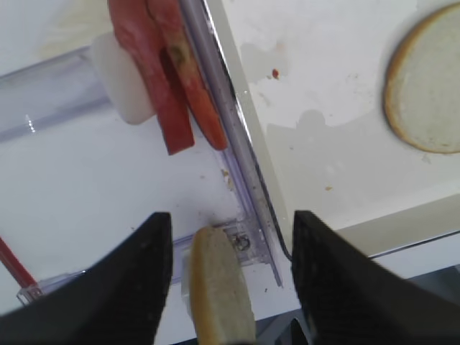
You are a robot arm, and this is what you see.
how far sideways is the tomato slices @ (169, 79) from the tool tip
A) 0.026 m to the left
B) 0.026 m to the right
A
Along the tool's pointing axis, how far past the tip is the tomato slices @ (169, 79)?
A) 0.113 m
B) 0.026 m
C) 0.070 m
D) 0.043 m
D
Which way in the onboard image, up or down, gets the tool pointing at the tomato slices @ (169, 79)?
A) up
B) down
A
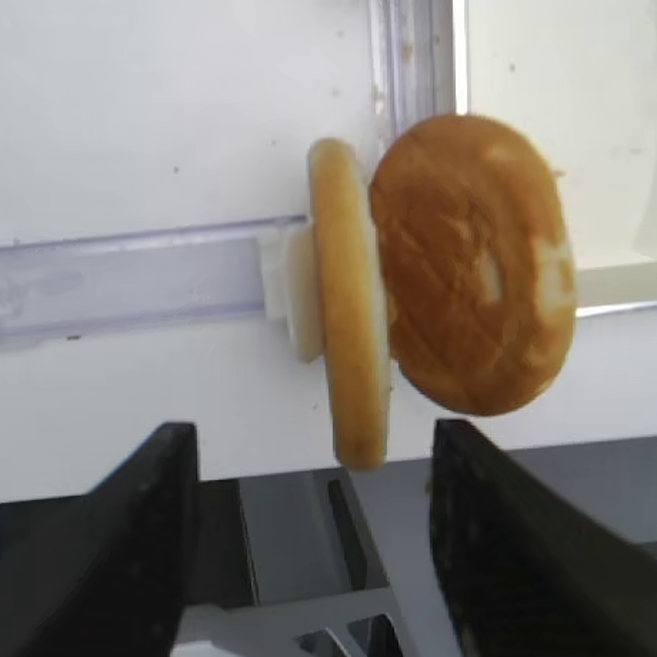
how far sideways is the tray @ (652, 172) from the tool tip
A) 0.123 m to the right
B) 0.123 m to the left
A
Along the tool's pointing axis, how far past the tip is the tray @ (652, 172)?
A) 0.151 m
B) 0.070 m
A
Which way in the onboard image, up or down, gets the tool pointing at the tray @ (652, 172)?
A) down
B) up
B
